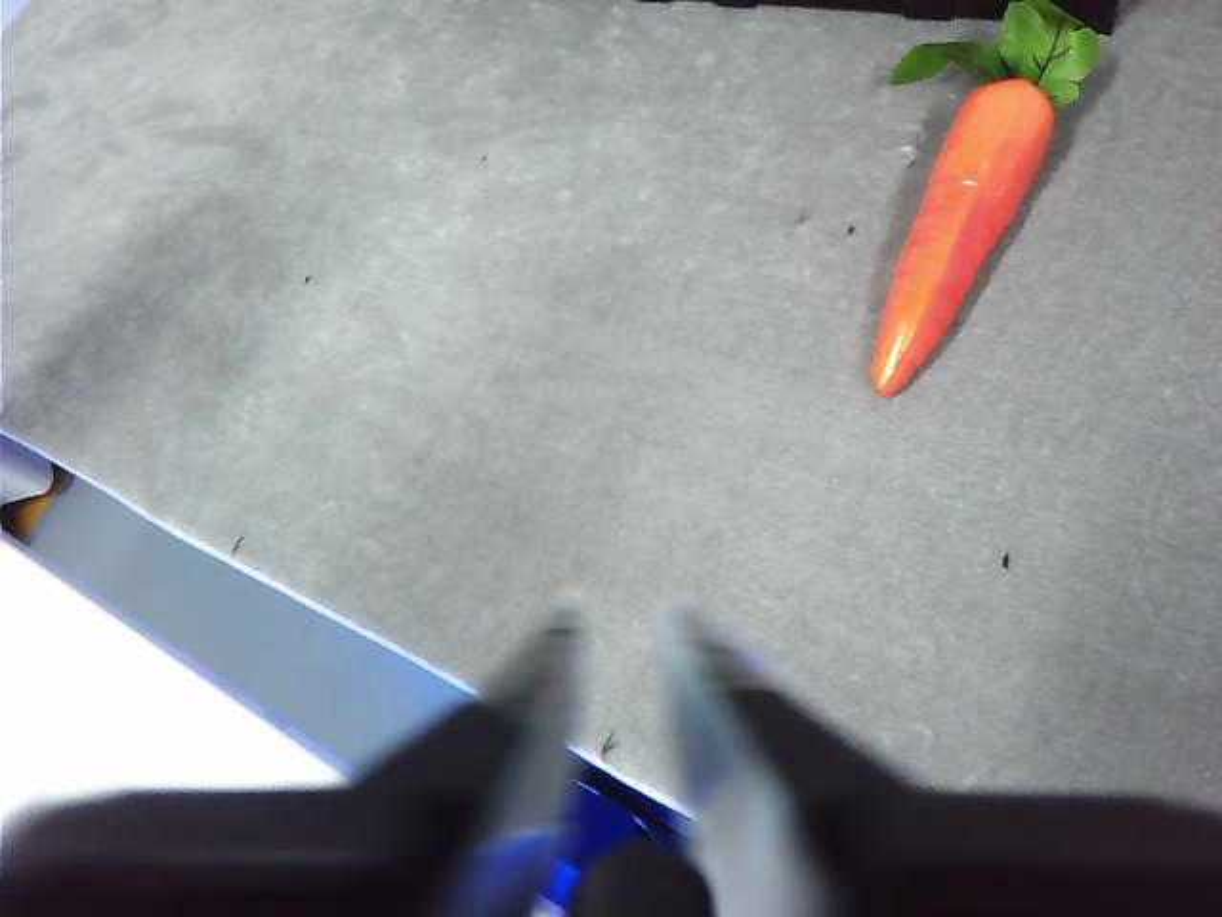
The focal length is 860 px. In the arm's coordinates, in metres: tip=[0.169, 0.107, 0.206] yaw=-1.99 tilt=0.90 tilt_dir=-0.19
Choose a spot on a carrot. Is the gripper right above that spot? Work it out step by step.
Carrot: at (995, 148)
Going straight down, the gripper lands at: (777, 794)
Offset right in the picture ≈ 0.110 m
Offset up in the picture ≈ 0.234 m
Picture right, in the arm's axes = (cos(yaw), sin(yaw)) = (cos(-1.99), sin(-1.99)) = (-0.407, -0.913)
Picture up, in the arm's axes = (-sin(yaw), cos(yaw)) = (0.913, -0.407)
Move = offset right * picture right + offset up * picture up = 0.110 * (-0.407, -0.913) + 0.234 * (0.913, -0.407) = (0.169, -0.196) m
New position = tip + move = (0.169, 0.107) + (0.169, -0.196) = (0.338, -0.089) m
Length of the move = sqrt(0.169^2 + (-0.196)^2) = 0.259 m
Lined up (within 0.02 m)? 0.259 >= 0.02, so no
